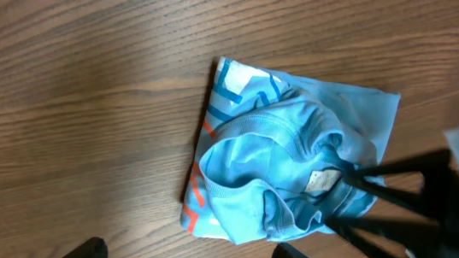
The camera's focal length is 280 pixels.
Q1. How far is the blue cloth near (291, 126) displaced sideways from the gripper fingers?
A1. right 9.4 centimeters

Q2. To center the gripper on the white label near (324, 178), go left or right?
A2. right

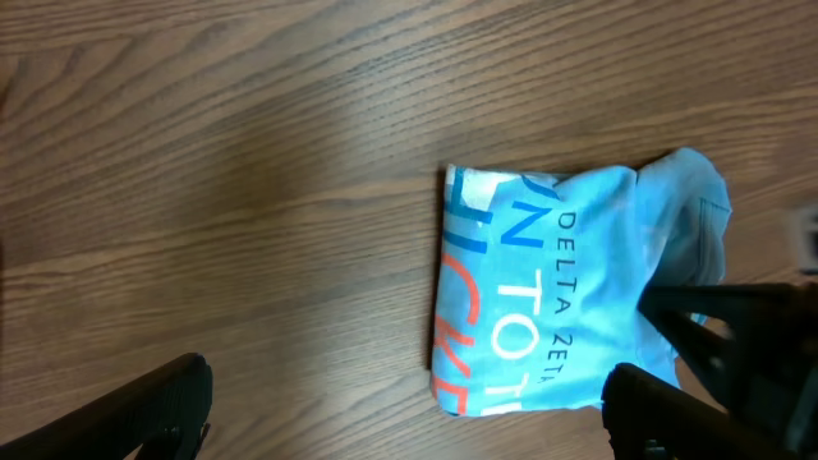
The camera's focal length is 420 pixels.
Q3. How far is the blue cloth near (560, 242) displaced sideways from the gripper fingers?
A3. right 10.6 centimeters

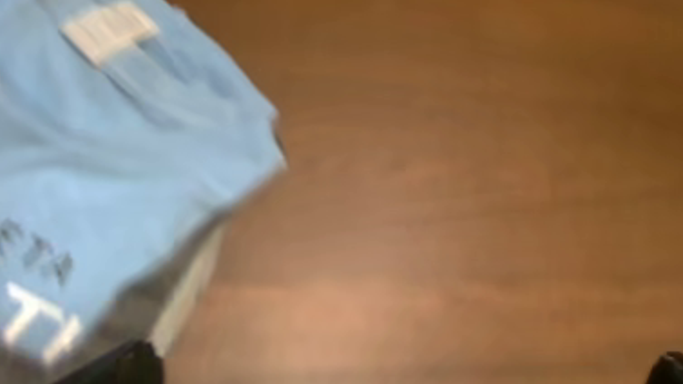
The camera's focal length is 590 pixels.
Q4. How far is the blue cloth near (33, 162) displaced sideways from the gripper fingers?
A4. left 19.8 centimeters

